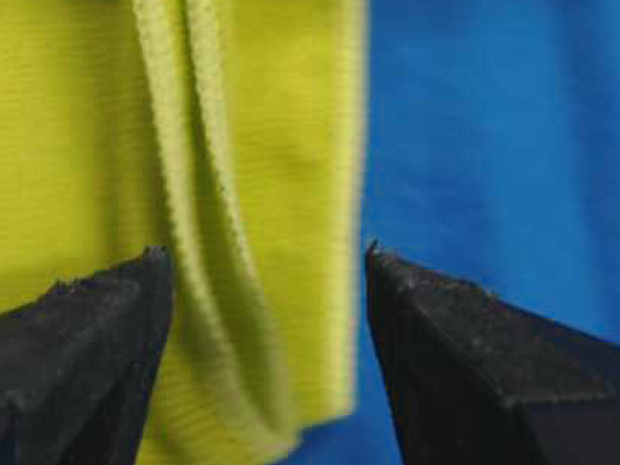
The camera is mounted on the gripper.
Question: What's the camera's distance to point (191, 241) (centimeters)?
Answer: 18.0

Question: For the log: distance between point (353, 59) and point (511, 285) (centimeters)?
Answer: 5.7

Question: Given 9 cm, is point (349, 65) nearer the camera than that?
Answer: No.

